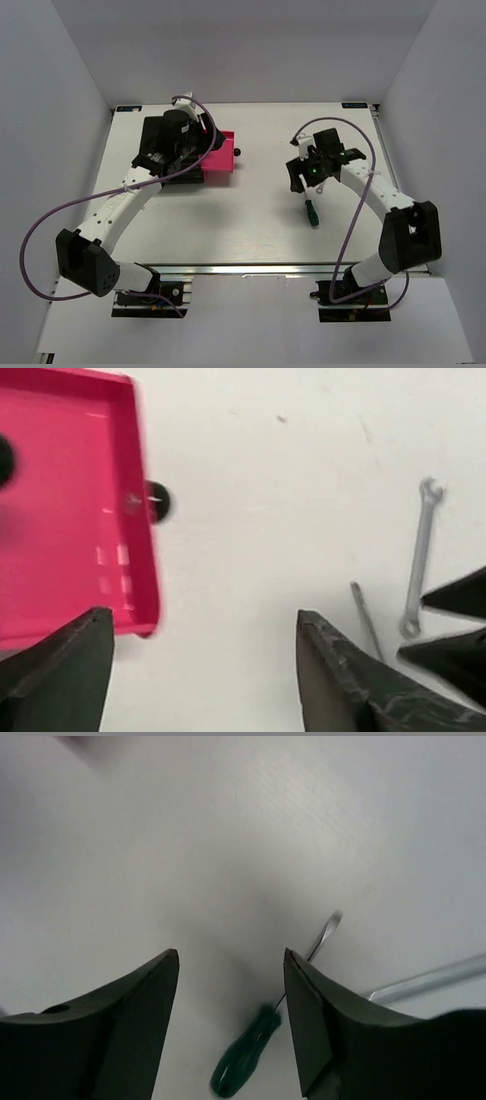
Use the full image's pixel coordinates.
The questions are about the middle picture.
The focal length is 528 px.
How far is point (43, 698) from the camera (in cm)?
9.5
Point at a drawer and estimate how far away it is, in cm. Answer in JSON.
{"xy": [71, 529], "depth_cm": 33.8}
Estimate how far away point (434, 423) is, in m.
0.623
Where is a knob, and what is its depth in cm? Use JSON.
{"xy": [155, 501], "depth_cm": 35.1}
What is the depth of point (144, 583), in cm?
33.7
